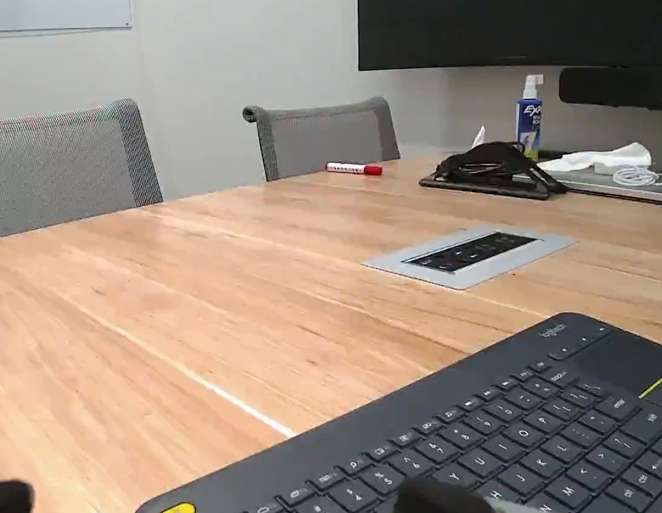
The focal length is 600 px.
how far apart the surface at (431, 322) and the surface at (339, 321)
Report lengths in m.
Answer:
0.072
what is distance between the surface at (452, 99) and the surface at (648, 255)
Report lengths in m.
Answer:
1.095
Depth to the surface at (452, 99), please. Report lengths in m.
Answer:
1.685
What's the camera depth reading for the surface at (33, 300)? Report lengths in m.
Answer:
0.530
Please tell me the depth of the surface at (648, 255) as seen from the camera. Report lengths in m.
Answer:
0.675
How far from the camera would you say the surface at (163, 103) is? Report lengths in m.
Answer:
2.671
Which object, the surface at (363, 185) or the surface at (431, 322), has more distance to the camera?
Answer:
surface at (363, 185)
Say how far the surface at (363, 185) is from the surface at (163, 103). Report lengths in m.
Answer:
1.862
